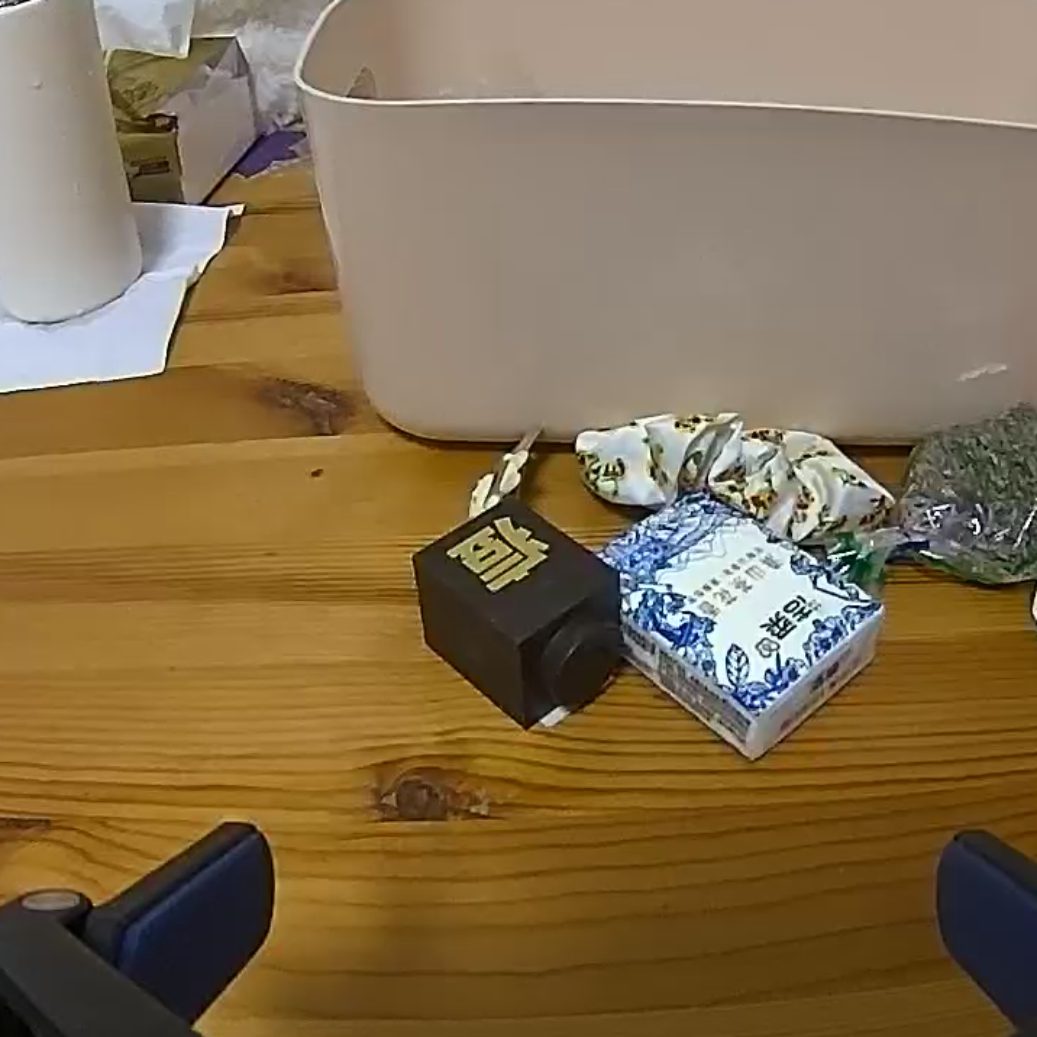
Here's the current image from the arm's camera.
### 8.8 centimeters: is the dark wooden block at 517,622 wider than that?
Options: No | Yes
No

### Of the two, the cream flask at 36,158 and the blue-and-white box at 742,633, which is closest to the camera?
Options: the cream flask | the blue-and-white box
the blue-and-white box

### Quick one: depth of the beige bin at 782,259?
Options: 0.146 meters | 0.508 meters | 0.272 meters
0.272 meters

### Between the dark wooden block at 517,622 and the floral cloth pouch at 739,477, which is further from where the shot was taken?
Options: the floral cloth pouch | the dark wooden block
the floral cloth pouch

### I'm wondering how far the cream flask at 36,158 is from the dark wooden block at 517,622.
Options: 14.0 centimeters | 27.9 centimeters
27.9 centimeters

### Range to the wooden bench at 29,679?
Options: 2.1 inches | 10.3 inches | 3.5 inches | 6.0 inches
10.3 inches

